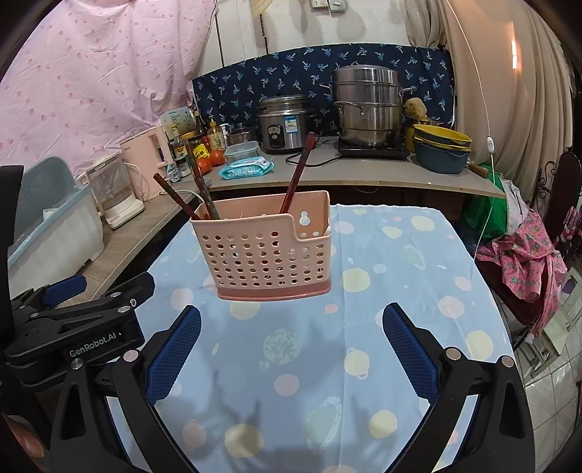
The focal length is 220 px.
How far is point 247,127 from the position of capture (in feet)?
3.501

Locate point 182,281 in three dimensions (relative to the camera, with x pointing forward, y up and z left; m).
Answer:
(0.389, -0.069, 0.209)

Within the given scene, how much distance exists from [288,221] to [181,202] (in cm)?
14.0

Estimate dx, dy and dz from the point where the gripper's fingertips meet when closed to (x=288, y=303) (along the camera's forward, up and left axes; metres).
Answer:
(0.204, -0.052, 0.007)

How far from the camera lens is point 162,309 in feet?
1.108

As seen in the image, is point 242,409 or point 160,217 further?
point 160,217

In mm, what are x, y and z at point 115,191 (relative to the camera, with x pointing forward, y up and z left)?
(564, 176, 588)

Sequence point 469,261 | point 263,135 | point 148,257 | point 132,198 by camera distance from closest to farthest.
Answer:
point 469,261
point 148,257
point 132,198
point 263,135

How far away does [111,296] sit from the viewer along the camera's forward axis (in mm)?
94

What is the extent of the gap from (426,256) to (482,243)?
2.054 ft

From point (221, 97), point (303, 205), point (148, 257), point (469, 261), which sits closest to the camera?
point (303, 205)

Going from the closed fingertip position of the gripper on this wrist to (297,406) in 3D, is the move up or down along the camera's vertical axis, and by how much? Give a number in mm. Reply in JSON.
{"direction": "down", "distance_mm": 148}

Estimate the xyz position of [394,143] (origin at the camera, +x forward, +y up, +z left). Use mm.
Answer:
(759, 400, -400)

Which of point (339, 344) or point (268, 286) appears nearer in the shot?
point (339, 344)

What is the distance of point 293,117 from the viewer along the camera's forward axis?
82.2 centimetres

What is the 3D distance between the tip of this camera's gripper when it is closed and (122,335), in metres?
0.097

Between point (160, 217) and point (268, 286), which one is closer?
point (268, 286)

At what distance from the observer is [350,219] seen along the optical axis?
1.637 feet

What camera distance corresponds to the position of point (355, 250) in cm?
41.6

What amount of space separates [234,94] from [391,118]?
86.1 cm

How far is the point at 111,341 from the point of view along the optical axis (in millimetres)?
74

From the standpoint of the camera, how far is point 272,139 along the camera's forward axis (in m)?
0.880

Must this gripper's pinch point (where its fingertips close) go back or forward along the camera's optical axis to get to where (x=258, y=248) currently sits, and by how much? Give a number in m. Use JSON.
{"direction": "forward", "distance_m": 0.159}

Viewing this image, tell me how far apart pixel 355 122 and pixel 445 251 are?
22.86 inches

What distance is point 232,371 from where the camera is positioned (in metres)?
0.252

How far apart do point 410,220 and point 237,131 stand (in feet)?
3.162

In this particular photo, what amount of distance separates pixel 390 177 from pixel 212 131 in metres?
0.892
